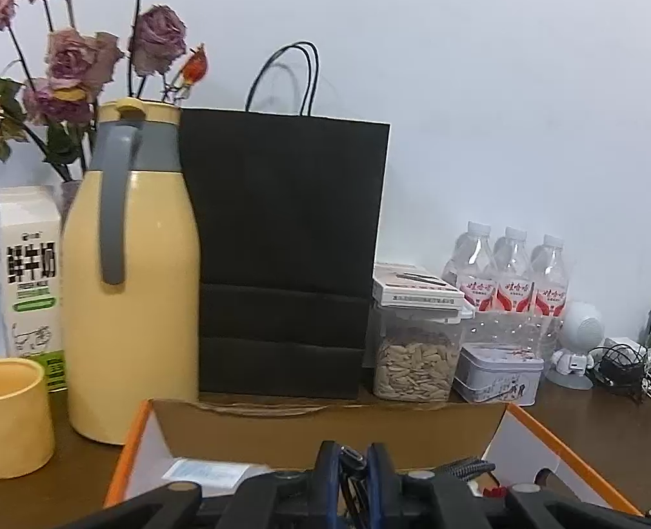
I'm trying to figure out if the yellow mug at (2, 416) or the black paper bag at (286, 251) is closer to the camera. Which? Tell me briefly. The yellow mug is closer to the camera.
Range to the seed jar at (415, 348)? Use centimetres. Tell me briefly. I'd estimate 55.6cm.
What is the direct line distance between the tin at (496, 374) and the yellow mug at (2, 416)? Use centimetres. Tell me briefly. That's roughly 54.3cm.
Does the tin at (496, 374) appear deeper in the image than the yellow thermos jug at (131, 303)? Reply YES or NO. YES
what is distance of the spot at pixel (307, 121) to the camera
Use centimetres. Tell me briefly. I'd estimate 52.6cm.
